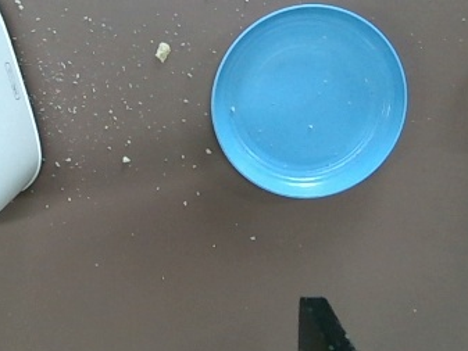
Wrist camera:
Input: What distance is the blue plate from the camera at?
Options: 557 millimeters | 383 millimeters
Output: 557 millimeters
Input: Find the true width of the blue plate.
Options: 197 millimeters | 140 millimeters | 278 millimeters
Output: 197 millimeters
